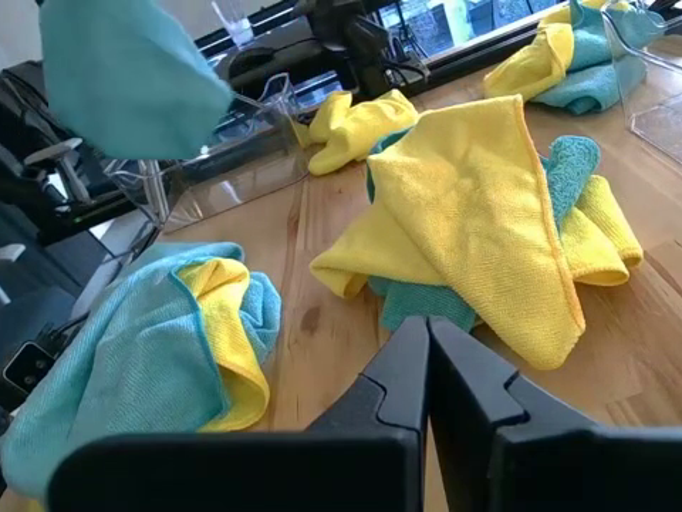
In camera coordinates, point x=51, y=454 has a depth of 30.9 cm.
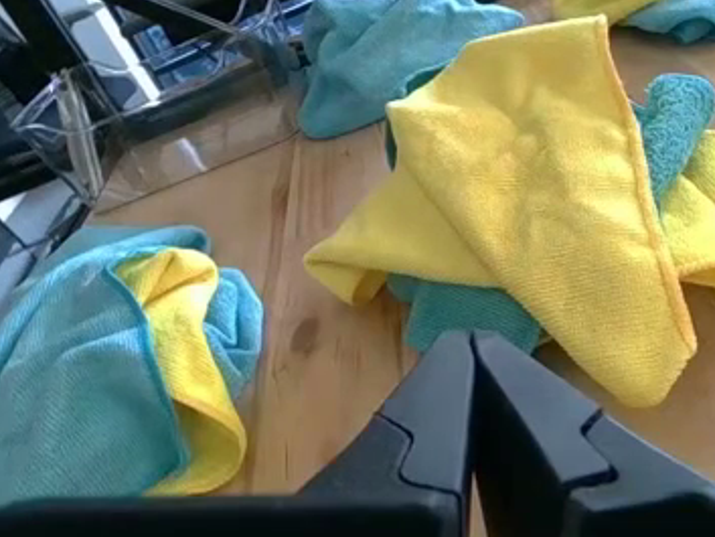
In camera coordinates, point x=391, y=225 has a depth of 33.2 cm.
